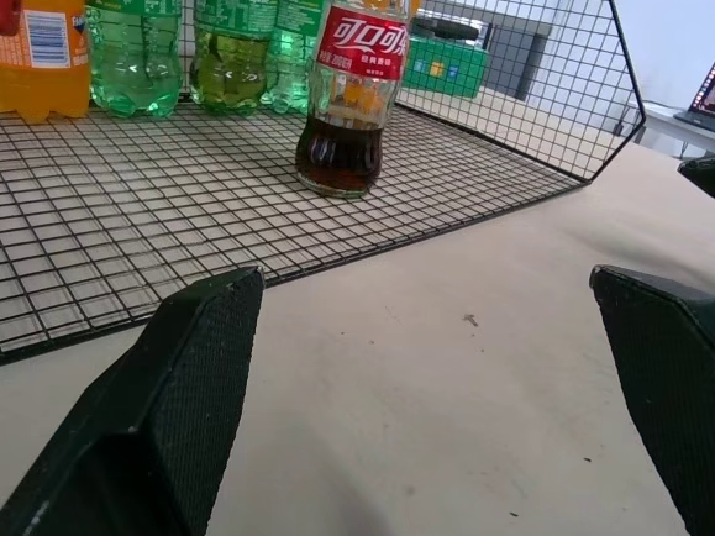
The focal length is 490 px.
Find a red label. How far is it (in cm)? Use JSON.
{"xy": [362, 43], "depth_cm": 27.8}
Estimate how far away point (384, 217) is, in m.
0.299
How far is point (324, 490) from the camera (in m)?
0.131
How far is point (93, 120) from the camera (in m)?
0.342
